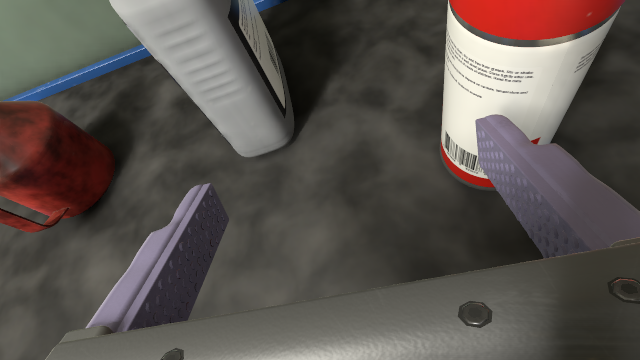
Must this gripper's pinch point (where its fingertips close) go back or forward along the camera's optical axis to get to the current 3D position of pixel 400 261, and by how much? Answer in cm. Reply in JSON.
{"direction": "forward", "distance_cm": 9.0}

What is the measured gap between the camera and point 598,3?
4.90 inches

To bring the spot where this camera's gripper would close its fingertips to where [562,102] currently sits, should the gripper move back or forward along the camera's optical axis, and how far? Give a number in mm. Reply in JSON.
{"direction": "forward", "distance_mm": 22}

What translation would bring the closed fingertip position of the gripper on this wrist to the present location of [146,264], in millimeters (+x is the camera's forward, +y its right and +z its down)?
(-37, -62, 29)

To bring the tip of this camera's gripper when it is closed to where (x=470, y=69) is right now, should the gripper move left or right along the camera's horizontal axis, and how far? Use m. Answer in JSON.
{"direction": "right", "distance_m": 0.058}

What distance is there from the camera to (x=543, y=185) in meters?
0.096

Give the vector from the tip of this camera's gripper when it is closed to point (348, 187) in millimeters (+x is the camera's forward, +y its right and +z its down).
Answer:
(123, 12, 8)

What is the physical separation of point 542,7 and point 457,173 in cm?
13.8

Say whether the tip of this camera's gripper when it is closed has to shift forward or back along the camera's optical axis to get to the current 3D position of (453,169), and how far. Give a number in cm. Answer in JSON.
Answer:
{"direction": "forward", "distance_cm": 10.0}

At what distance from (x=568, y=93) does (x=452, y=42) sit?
0.057 m

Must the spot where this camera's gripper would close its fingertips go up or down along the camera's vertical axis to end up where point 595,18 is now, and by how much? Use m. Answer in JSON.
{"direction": "up", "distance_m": 0.053}

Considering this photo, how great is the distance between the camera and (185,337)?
68mm

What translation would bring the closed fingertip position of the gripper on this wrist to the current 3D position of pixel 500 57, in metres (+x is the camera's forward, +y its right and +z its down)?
(-0.003, 0.063, -0.046)

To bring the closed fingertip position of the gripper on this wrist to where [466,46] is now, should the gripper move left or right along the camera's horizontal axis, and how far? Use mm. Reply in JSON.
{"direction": "right", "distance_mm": 53}

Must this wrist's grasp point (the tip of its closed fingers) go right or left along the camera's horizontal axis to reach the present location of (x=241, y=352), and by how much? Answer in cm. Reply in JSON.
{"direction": "left", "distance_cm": 2.2}

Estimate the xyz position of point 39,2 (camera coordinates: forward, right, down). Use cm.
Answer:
(35.0, -26.2, -16.6)

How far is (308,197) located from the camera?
11.05 inches

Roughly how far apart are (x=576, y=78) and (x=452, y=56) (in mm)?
52

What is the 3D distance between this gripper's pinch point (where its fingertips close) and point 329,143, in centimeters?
14.8

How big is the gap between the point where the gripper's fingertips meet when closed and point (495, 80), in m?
0.079
